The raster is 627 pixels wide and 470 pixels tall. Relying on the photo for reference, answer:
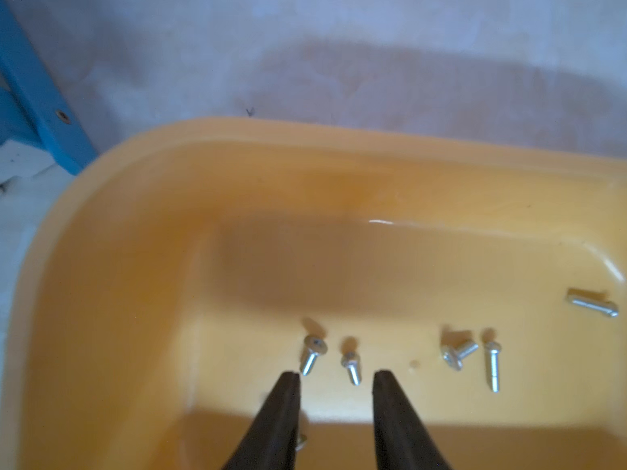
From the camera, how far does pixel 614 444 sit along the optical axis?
12.7 centimetres

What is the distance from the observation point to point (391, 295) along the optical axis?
12.8 cm

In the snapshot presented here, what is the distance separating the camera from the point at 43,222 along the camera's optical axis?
0.067m

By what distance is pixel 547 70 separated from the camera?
0.132 meters

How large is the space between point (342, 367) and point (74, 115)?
16.5cm

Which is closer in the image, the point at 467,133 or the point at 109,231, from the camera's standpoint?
the point at 109,231

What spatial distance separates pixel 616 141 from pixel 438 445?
17.4 cm

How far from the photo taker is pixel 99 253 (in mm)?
78

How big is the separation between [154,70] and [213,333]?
0.386ft

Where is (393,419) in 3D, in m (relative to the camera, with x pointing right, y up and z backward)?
(0.021, -0.045, -0.070)

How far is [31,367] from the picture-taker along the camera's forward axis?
0.226ft

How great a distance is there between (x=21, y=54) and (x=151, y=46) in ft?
0.159

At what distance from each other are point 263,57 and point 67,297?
0.118 meters

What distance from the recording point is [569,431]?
0.128 metres

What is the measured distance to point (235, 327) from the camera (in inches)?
5.03

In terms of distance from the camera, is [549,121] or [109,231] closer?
[109,231]

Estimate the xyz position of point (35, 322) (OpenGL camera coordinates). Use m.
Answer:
(-0.065, -0.019, -0.068)

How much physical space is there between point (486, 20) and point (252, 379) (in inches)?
7.99

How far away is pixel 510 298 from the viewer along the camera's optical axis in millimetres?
128

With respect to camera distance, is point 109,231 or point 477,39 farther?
point 477,39

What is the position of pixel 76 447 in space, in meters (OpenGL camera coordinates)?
(-0.067, -0.056, -0.082)
